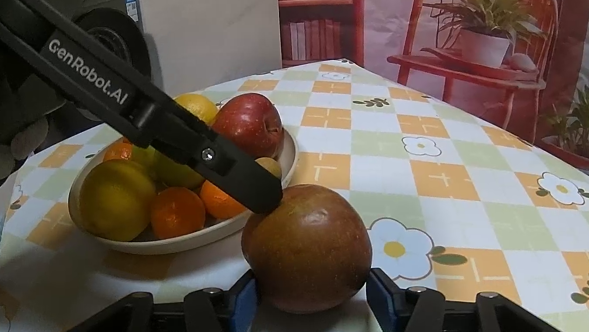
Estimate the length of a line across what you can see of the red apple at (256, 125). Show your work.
True size: about 5.6 cm
Endpoints: (225, 103), (283, 144)
Apparent size = sqrt((283 - 225)^2 + (144 - 103)^2) = 71 px
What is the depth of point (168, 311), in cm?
8.5
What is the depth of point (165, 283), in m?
0.177
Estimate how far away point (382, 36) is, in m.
0.715
